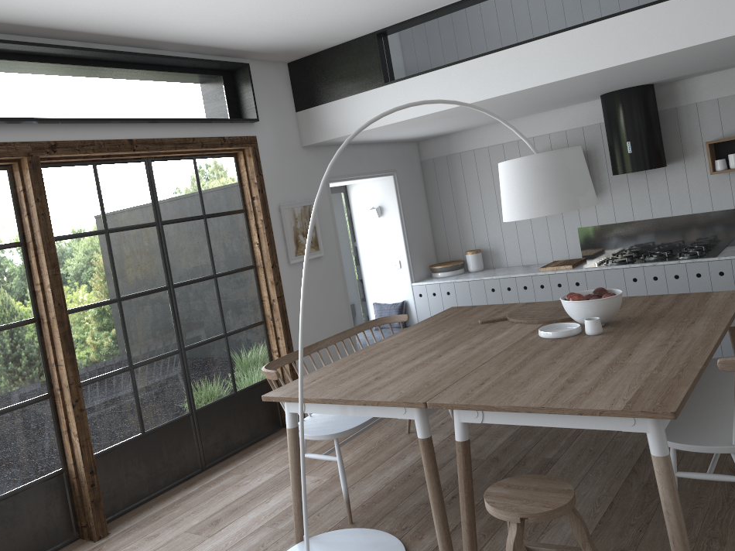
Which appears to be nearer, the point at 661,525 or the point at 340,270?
the point at 661,525

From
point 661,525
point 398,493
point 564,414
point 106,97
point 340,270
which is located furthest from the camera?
point 340,270

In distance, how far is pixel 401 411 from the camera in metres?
3.00

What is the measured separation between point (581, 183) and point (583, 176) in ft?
0.14

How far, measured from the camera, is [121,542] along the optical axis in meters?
3.77

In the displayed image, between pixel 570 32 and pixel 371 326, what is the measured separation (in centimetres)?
226

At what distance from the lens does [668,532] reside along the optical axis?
2445 mm

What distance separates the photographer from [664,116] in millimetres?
5762

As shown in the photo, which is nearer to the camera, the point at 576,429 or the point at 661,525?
the point at 661,525

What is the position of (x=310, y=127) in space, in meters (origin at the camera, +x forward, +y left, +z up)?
(5.46, 0.46, 1.20)

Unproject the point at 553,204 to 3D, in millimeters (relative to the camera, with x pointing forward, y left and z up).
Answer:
(3157, -848, 325)

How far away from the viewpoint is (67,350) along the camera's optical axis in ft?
12.3

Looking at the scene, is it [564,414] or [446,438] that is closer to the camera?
[564,414]

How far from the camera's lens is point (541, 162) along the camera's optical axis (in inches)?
124

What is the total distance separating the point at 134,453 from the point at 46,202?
1.63 metres

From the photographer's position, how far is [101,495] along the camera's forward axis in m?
4.04

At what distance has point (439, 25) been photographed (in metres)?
4.77

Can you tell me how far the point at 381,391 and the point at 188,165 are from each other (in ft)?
8.10

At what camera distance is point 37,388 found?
12.3 feet

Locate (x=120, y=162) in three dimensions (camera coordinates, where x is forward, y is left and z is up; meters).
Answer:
(4.28, 1.59, 0.72)

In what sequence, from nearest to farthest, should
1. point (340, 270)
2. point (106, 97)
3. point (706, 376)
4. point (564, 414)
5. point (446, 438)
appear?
point (564, 414) → point (706, 376) → point (106, 97) → point (446, 438) → point (340, 270)

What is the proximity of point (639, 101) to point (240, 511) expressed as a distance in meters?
4.26

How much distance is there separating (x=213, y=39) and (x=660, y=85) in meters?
3.71
